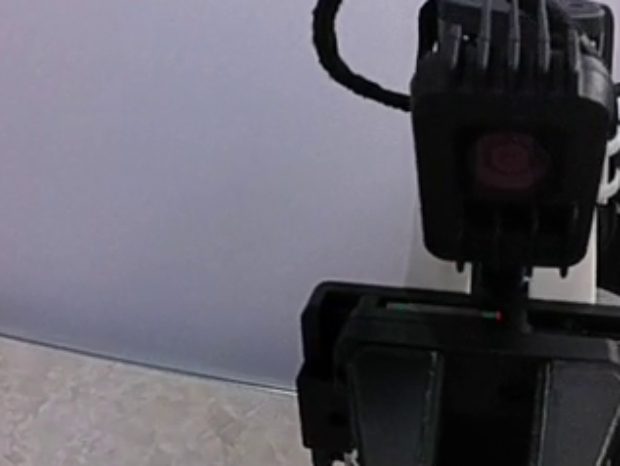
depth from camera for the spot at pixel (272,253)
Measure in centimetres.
Close to 73.1 cm.
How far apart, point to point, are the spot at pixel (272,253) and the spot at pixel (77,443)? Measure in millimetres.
Straight line: 281 mm.
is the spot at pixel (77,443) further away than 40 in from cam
No.
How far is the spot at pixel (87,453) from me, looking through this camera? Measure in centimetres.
About 60.0 cm.
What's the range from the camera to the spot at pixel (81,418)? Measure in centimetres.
The spot at pixel (81,418) sits about 64.8 cm away.
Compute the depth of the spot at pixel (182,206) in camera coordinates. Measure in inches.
Maybe 28.8 in.
